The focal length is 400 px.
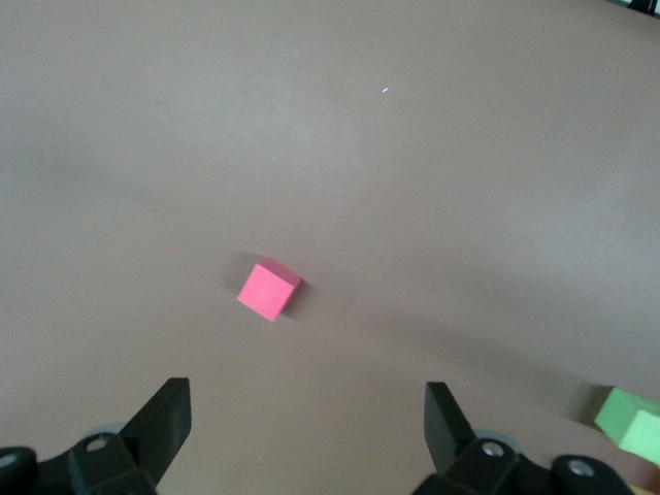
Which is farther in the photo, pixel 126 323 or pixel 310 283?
pixel 126 323

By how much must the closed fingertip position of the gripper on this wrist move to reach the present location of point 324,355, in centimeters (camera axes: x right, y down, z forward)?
(-0.3, 9.5, 44.4)

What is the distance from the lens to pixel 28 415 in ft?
2.236

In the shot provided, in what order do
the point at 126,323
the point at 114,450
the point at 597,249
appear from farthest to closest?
1. the point at 126,323
2. the point at 597,249
3. the point at 114,450

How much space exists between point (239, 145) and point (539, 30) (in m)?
0.428

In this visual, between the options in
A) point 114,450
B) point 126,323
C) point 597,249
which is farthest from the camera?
point 126,323

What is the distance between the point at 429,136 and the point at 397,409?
40.5 centimetres

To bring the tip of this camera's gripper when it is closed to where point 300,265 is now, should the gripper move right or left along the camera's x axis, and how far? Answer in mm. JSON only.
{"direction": "left", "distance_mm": 38}

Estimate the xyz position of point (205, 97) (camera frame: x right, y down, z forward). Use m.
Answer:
(-0.183, -0.222, 0.570)

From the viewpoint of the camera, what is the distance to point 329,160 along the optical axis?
565mm

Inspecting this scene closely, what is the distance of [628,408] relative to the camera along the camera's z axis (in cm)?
52.8

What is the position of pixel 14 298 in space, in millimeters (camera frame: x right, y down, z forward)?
(-524, 77, 651)

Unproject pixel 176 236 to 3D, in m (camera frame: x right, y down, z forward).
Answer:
(-0.238, -0.023, 0.606)

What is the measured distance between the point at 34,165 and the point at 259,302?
421 mm

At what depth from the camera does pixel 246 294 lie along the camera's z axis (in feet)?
1.784

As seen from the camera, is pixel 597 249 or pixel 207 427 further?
pixel 207 427

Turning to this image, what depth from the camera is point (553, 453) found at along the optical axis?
0.592m

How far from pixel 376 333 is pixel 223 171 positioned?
12.93 inches

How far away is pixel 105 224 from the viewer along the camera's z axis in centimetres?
61.5

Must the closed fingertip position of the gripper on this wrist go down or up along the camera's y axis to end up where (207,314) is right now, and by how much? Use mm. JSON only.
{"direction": "down", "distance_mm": 34}

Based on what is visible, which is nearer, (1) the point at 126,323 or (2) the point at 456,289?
(2) the point at 456,289

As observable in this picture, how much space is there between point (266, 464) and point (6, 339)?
482 mm

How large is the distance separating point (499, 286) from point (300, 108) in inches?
14.79

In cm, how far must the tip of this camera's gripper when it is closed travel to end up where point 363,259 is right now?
42.2

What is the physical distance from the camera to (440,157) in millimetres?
548

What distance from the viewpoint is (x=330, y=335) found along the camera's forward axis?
1.976 feet

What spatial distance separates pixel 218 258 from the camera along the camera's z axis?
604mm
